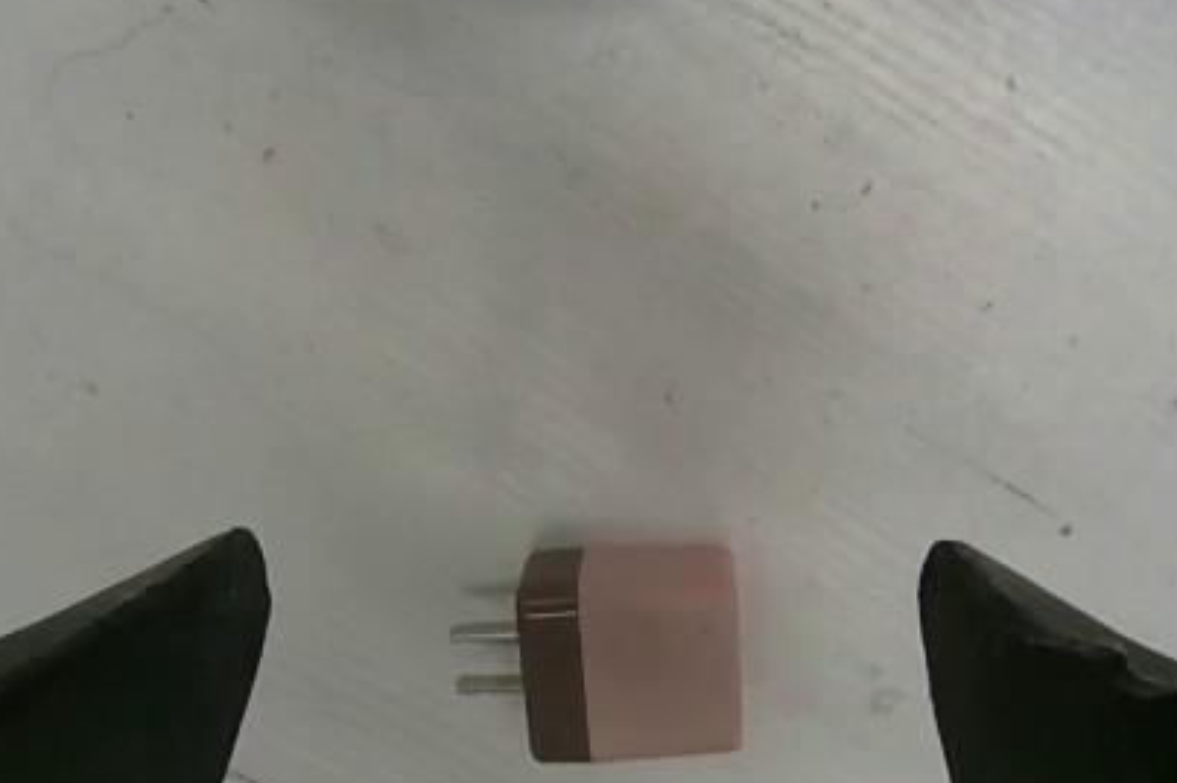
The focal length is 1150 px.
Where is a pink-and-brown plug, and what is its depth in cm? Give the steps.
Position in the image: (632, 652)
Edges: (592, 552), (599, 762)
Span in pixels = sqrt((599 - 592)^2 + (762 - 552)^2) = 210 px
Real span: about 4.3 cm
Depth = focal length * real span / span in pixels = 1150 * 4.3 / 210 = 23.5 cm
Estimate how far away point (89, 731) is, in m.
0.10
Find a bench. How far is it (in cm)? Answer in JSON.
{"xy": [1163, 162], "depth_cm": 22.4}
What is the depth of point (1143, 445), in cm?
24.0
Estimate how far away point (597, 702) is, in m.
0.23
